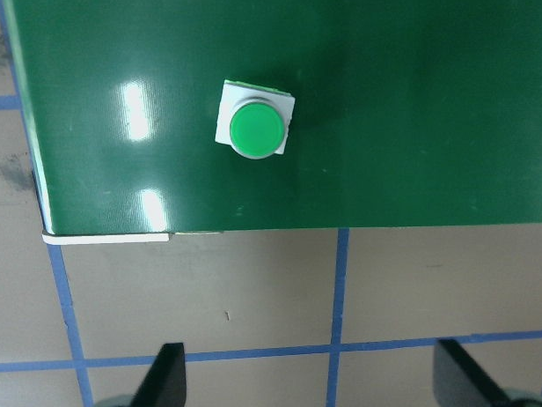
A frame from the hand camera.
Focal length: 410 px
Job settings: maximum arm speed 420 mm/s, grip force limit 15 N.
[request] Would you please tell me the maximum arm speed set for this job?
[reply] The maximum arm speed is set to 420 mm/s.
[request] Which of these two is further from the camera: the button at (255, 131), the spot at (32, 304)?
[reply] The spot at (32, 304)
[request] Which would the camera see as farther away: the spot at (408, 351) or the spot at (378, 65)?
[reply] The spot at (408, 351)
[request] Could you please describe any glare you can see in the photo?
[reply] There are bright reflections on the left part of the shiny green surface.
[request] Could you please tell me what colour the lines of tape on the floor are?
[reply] Blue
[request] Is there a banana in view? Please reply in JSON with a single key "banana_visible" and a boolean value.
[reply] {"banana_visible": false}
